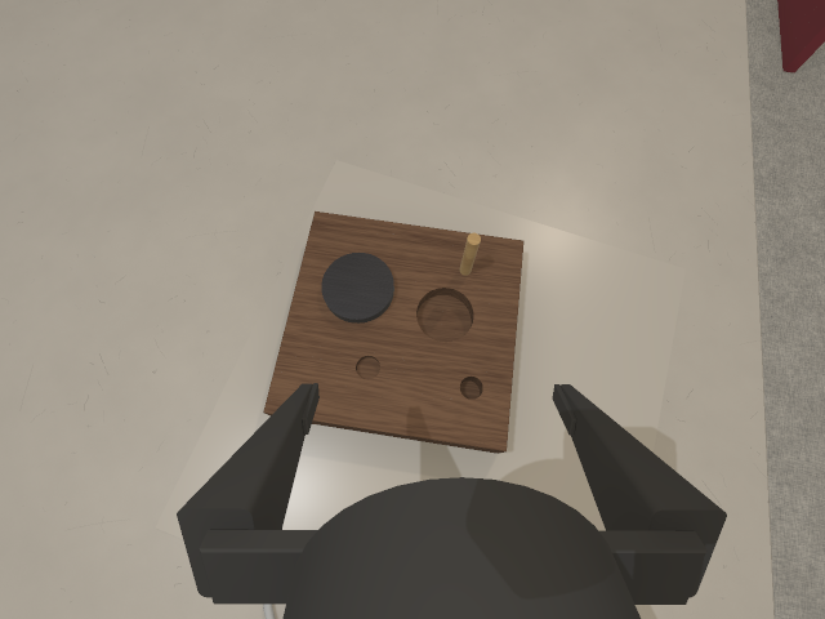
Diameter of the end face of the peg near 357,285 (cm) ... 5.0
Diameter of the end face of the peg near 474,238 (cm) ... 0.8
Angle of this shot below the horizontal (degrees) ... 71
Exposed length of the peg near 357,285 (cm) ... 0.8
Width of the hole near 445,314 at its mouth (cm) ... 4.0
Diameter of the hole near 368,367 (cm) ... 1.6
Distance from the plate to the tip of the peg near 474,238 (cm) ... 4.7
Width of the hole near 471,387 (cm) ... 1.5
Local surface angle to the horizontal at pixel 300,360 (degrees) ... 0
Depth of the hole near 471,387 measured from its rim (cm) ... 1.6
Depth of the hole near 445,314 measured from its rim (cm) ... 1.4
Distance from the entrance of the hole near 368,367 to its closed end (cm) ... 0.6
